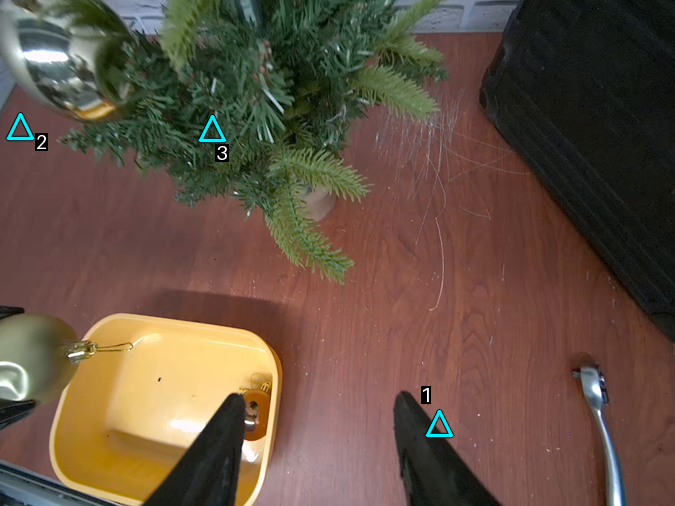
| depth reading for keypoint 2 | 49.5 cm |
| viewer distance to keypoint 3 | 16.1 cm |
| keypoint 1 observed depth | 32.7 cm |
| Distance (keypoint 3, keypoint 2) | 64.1 cm |
